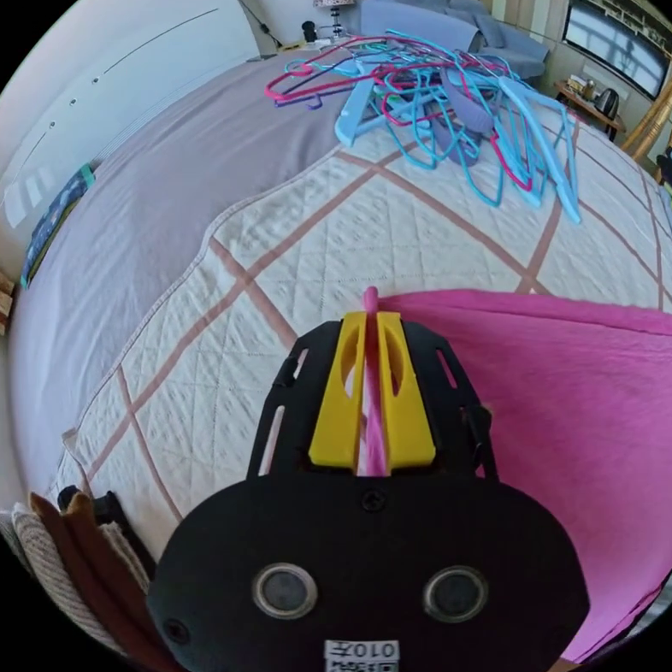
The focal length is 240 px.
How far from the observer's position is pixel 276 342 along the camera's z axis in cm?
19.5

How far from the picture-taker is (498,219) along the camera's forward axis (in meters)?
0.193

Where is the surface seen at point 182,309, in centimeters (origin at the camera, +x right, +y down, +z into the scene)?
(-16.1, -2.4, 22.4)

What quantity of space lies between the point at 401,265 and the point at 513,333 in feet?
0.368

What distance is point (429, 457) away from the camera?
0.060 metres

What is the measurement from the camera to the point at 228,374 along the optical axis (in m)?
0.194

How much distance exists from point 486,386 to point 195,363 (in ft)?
0.815

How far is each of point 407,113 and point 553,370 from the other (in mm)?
358

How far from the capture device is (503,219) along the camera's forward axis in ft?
0.630

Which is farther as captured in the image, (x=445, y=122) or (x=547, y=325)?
(x=445, y=122)

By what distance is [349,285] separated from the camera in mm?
199

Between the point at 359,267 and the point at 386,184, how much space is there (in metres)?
0.115

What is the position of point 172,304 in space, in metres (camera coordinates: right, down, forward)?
(-0.179, -0.030, 0.229)

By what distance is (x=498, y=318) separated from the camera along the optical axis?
167 mm

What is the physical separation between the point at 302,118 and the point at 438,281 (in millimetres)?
382

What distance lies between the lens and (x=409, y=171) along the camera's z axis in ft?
0.753

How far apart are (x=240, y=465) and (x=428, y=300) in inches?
7.97

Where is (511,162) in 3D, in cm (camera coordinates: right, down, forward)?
(20.7, -20.8, 18.9)

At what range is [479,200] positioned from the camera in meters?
0.203

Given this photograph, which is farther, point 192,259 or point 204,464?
point 192,259

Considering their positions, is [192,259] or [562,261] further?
[192,259]
